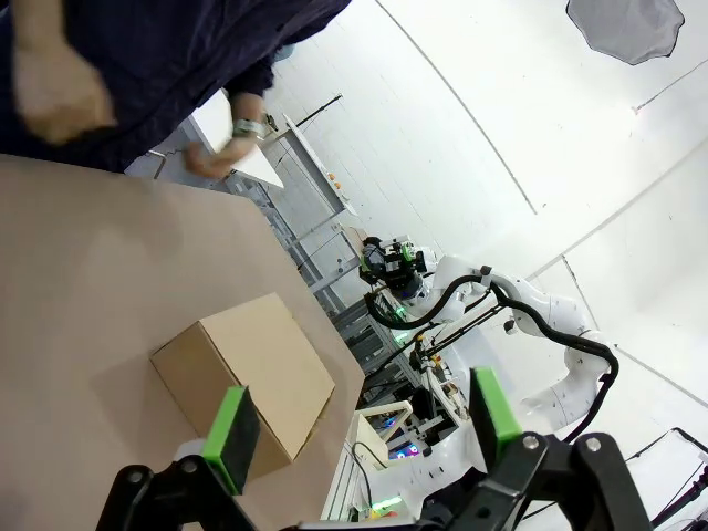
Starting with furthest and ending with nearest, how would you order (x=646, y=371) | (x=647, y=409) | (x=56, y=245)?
(x=646, y=371), (x=647, y=409), (x=56, y=245)

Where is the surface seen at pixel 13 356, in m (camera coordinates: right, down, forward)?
(-0.278, 0.069, 0.235)

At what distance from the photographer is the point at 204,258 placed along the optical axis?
652mm

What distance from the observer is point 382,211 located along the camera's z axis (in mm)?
4181

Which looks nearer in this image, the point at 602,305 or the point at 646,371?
the point at 646,371

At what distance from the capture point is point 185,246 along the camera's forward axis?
2.012 ft

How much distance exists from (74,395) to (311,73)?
4.600m

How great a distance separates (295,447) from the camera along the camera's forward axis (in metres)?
0.406

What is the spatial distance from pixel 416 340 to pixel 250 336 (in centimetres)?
227.2

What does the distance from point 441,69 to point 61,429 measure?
4.559 metres

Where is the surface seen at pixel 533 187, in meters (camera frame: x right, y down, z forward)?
(1.887, -0.888, 3.892)

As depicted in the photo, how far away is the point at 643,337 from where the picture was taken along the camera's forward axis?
3.351 metres

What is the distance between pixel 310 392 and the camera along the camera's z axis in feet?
1.718

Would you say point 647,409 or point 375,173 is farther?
point 375,173

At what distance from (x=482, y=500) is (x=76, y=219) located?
1.623ft

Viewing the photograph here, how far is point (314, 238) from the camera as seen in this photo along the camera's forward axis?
12.659 feet

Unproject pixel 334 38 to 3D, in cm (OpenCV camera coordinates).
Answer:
(-24.1, -272.1, 412.9)

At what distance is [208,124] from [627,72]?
4.663 metres

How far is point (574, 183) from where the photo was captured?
148.71 inches

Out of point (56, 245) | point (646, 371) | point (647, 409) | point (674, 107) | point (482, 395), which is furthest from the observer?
point (674, 107)

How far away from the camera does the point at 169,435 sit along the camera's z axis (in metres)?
0.359

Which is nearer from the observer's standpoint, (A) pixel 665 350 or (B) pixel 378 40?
(A) pixel 665 350

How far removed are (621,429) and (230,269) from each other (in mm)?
3185
